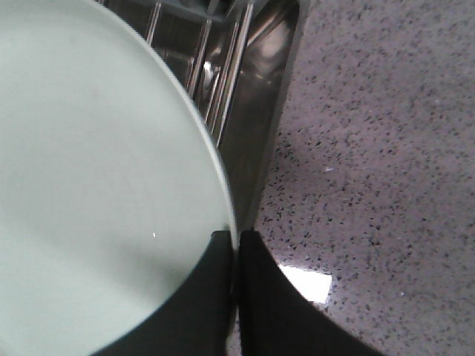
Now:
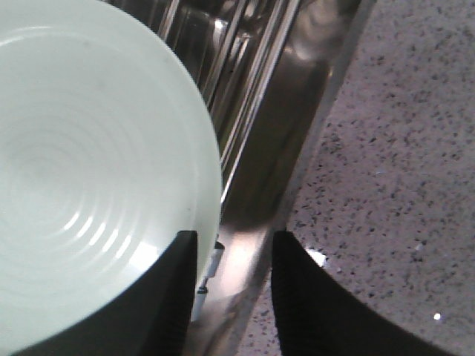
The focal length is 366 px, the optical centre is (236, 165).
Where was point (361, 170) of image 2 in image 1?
[312, 169]
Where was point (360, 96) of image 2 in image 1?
[302, 109]
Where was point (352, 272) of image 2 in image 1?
[319, 258]
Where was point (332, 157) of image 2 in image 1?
[287, 160]
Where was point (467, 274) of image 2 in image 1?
[422, 254]
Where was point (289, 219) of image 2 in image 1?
[258, 216]
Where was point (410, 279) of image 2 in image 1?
[371, 261]
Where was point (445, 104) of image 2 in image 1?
[374, 109]
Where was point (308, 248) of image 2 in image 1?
[277, 240]
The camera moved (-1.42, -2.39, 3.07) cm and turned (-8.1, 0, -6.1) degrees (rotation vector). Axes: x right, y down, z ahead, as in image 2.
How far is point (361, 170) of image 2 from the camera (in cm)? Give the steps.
Same point in image 1: (312, 169)
Lens distortion: small
Without the rotation = (312, 169) rotated by (8.1, 0, 6.1) degrees = (314, 125)
Disparity in x = 314 - 361 = -47 px
Pixels from centre = 314 - 236 = 78 px
Depth = (focal length * move right - pixels from centre * move ahead) / disparity = (366 * (-1.42) - 78 * 3.07) / (-47) = (-519.72 - 239.46) / (-47) = -759.18 / (-47) = 16.2 cm
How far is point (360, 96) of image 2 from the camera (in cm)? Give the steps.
Same point in image 1: (302, 109)
Lens distortion: small
Without the rotation = (302, 109) rotated by (8.1, 0, 6.1) degrees = (313, 62)
Disparity in x = 313 - 360 = -47 px
Pixels from centre = 313 - 236 = 77 px
Depth = (focal length * move right - pixels from centre * move ahead) / disparity = (366 * (-1.42) - 77 * 3.07) / (-47) = (-519.72 - 236.39) / (-47) = -756.11 / (-47) = 16.1 cm
